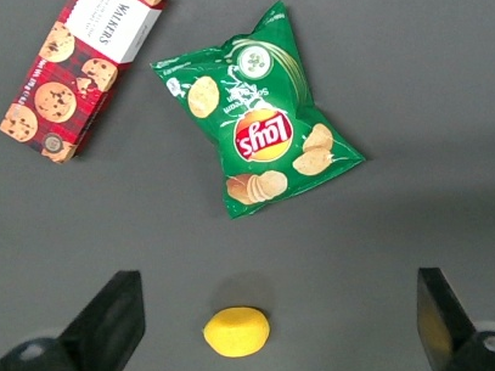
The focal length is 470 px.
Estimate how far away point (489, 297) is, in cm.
59.1
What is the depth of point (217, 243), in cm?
58.0
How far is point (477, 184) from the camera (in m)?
0.565
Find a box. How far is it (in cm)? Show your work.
Position in the image: (111, 10)
Endpoints: (47, 38), (119, 81)
Apparent span = √((119 - 47)² + (81 - 38)²) = 84 px
Real span ≈ 8.3 cm
Depth = focal length · real span / apparent span = 470 · 8.3 / 84 = 46.4 cm
